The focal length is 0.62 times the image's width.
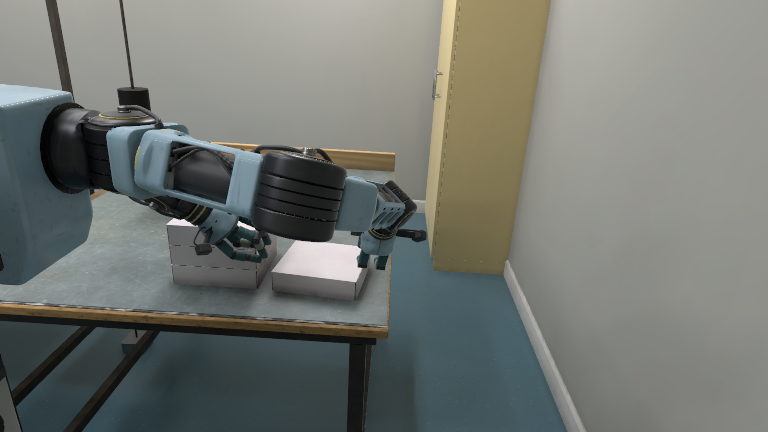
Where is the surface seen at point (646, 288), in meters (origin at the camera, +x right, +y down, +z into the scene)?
(0.713, 0.197, 1.309)

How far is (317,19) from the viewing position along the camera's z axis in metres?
3.254

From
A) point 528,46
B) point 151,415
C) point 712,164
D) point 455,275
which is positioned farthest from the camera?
point 455,275

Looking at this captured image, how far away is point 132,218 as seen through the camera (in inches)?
56.85

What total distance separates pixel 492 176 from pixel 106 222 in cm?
188.0

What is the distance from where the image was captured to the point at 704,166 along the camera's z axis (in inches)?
43.20

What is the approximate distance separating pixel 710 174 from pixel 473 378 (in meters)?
1.248

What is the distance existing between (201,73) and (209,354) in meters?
2.172

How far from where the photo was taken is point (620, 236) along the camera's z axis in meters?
1.473

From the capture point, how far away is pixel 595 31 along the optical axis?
175.9 centimetres

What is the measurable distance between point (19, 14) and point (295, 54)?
6.253ft

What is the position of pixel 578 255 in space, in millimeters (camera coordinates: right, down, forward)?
(722, 147, 1788)

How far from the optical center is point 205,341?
2.125 metres

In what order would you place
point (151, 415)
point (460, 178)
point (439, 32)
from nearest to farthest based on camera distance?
point (151, 415)
point (460, 178)
point (439, 32)

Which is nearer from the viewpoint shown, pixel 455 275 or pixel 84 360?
pixel 84 360

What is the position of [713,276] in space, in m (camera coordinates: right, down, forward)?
(0.714, 0.131, 1.044)

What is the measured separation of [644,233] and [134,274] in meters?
1.330

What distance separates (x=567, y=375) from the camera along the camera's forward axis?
182.1cm

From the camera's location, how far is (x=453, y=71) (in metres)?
2.439

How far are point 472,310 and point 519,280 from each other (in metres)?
0.310

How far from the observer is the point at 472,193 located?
2674 millimetres

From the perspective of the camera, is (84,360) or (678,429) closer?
(678,429)
